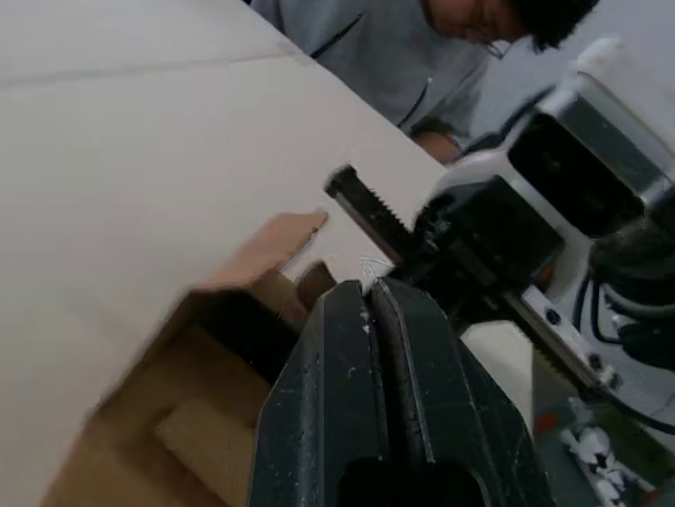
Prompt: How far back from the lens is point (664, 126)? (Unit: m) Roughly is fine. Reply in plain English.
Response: I'd say 0.15 m.

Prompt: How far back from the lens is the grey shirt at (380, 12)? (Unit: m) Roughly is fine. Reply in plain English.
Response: I'd say 0.90 m.

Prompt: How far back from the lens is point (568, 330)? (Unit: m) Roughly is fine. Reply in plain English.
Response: I'd say 0.17 m.

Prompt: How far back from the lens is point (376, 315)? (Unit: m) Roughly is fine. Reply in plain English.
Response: I'd say 0.08 m.

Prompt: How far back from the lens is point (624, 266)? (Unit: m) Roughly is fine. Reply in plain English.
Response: I'd say 0.31 m.

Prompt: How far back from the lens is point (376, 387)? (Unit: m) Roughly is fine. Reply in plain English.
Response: I'd say 0.07 m.

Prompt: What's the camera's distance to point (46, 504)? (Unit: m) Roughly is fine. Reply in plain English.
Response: Close to 0.14 m.

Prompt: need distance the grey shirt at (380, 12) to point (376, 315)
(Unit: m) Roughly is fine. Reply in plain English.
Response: It comes to 0.92 m.

